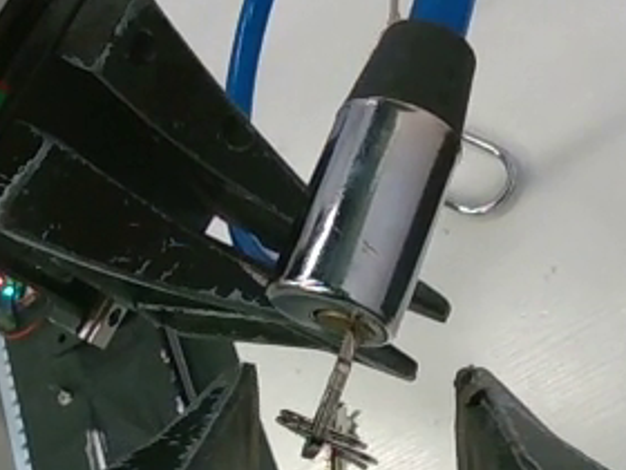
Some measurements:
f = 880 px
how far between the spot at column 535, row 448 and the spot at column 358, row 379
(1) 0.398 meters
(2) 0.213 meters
(1)
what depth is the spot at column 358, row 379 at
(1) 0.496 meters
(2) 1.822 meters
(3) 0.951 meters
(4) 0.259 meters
(1)
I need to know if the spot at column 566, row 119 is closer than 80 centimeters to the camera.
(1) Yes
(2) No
(1)
